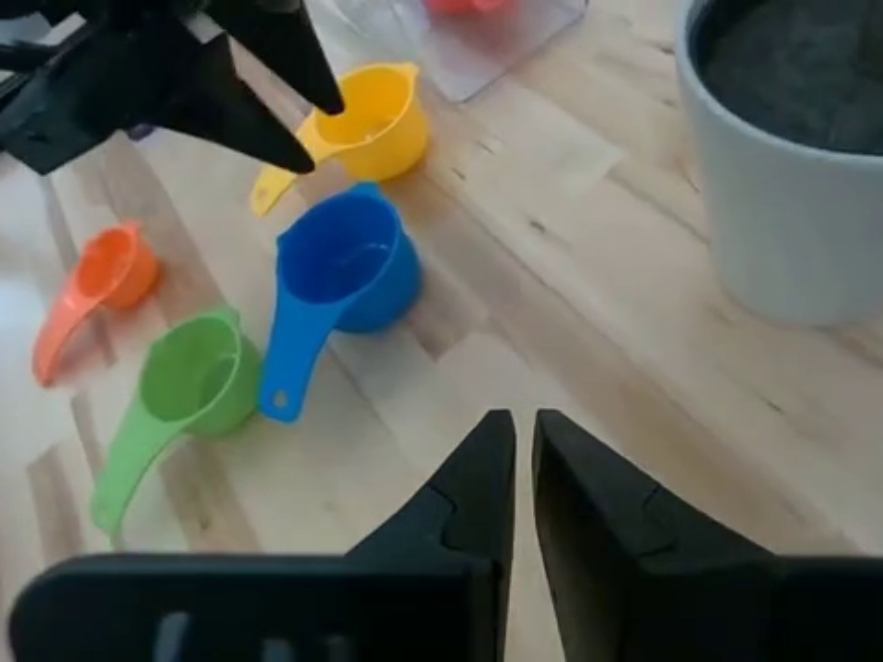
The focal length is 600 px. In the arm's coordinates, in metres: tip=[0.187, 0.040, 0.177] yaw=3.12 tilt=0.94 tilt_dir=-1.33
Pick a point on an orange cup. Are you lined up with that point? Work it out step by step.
Orange cup: pixel (116, 273)
Where the gripper would land if lowered vertically: (639, 580)
Gap right in the picture ≈ -0.338 m
Gap up in the picture ≈ 0.221 m
Picture right, in the arm's axes = (cos(yaw), sin(yaw)) = (cos(3.12), sin(3.12)) = (-1.000, 0.022)
Picture up, in the arm's axes = (-sin(yaw), cos(yaw)) = (-0.022, -1.000)
Move = gap right · picture right + gap up · picture up = -0.338 · (-1.000, 0.022) + 0.221 · (-0.022, -1.000) = (0.333, -0.228) m
New position = tip + move = (0.187, 0.040) + (0.333, -0.228) = (0.520, -0.188) m
Distance to move = √(0.333² + (-0.228)²) = 0.404 m
Lined up (within 0.02 m)? 0.404 ≥ 0.02, so no
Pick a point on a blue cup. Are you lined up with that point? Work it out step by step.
Blue cup: pixel (348, 267)
Where the gripper would land if lowered vertically: (639, 580)
Gap right in the picture ≈ -0.157 m
Gap up in the picture ≈ 0.199 m
Picture right, in the arm's axes = (cos(yaw), sin(yaw)) = (cos(3.12), sin(3.12)) = (-1.000, 0.022)
Picture up, in the arm's axes = (-sin(yaw), cos(yaw)) = (-0.022, -1.000)
Move = gap right · picture right + gap up · picture up = -0.157 · (-1.000, 0.022) + 0.199 · (-0.022, -1.000) = (0.153, -0.202) m
New position = tip + move = (0.187, 0.040) + (0.153, -0.202) = (0.340, -0.162) m
Distance to move = √(0.153² + (-0.202)²) = 0.253 m
Lined up (within 0.02 m)? 0.253 ≥ 0.02, so no
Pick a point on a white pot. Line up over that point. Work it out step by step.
White pot: pixel (836, 221)
Where the gripper would land if lowered vertically: (639, 580)
Gap right in the picture ≈ 0.091 m
Gap up in the picture ≈ 0.098 m
Picture right, in the arm's axes = (cos(yaw), sin(yaw)) = (cos(3.12), sin(3.12)) = (-1.000, 0.022)
Picture up, in the arm's axes = (-sin(yaw), cos(yaw)) = (-0.022, -1.000)
Move = gap right · picture right + gap up · picture up = 0.091 · (-1.000, 0.022) + 0.098 · (-0.022, -1.000) = (-0.093, -0.096) m
New position = tip + move = (0.187, 0.040) + (-0.093, -0.096) = (0.094, -0.056) m
Distance to move = √((-0.093)² + (-0.096)²) = 0.134 m
Already lined up (within 0.02 m)? 0.134 ≥ 0.02, so no
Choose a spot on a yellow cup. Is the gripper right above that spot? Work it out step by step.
Yellow cup: pixel (394, 135)
Where the gripper would land if lowered vertically: (639, 580)
Gap right in the picture ≈ -0.113 m
Gap up in the picture ≈ 0.273 m
Picture right, in the arm's axes = (cos(yaw), sin(yaw)) = (cos(3.12), sin(3.12)) = (-1.000, 0.022)
Picture up, in the arm's axes = (-sin(yaw), cos(yaw)) = (-0.022, -1.000)
Move = gap right · picture right + gap up · picture up = -0.113 · (-1.000, 0.022) + 0.273 · (-0.022, -1.000) = (0.107, -0.275) m
New position = tip + move = (0.187, 0.040) + (0.107, -0.275) = (0.294, -0.235) m
Distance to move = √(0.107² + (-0.275)²) = 0.295 m
Lined up (within 0.02 m)? 0.295 ≥ 0.02, so no
